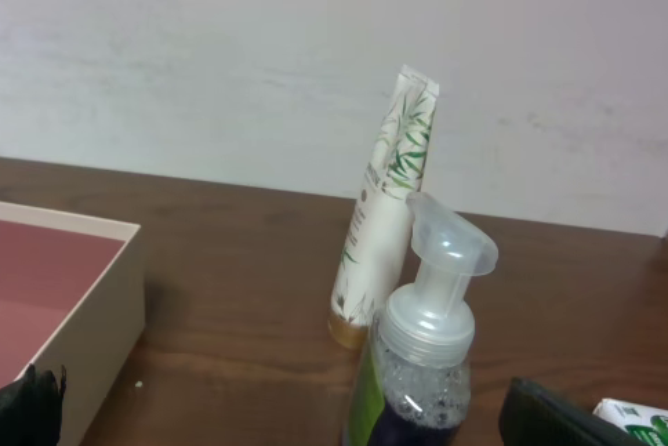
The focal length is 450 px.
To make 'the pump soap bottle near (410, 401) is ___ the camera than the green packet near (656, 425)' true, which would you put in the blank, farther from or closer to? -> closer to
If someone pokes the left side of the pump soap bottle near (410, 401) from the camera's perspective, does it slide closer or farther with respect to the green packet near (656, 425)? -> closer
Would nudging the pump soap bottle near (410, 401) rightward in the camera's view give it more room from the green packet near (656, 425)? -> no
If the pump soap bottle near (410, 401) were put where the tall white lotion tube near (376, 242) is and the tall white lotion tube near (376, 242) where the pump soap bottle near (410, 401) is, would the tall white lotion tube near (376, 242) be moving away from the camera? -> no
